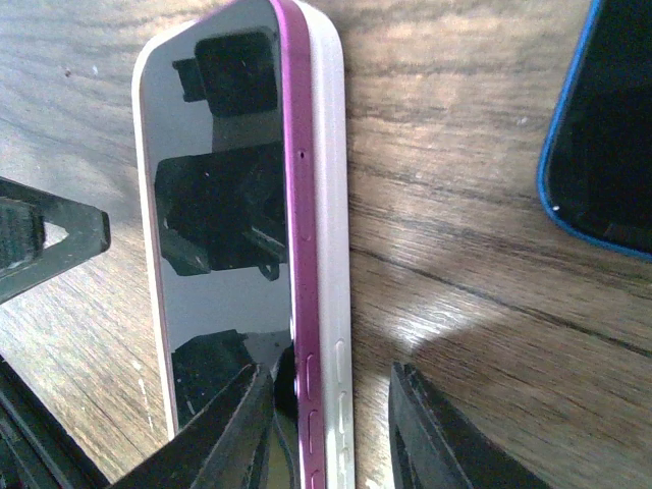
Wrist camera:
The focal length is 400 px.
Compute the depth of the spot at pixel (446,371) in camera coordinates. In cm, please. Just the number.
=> 9.2
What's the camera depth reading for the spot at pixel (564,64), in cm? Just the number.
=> 6.9
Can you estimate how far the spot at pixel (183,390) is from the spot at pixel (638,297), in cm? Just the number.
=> 12.4
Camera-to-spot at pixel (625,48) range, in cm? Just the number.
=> 6.0
